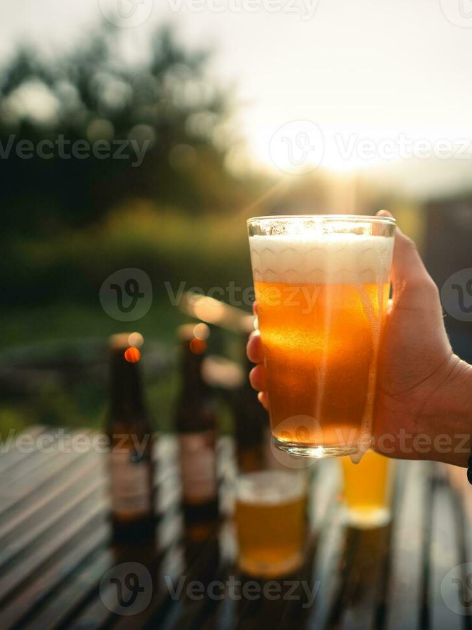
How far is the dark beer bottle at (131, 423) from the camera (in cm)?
67.3
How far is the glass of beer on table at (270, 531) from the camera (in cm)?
62.4
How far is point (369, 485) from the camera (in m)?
0.72
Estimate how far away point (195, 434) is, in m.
0.70
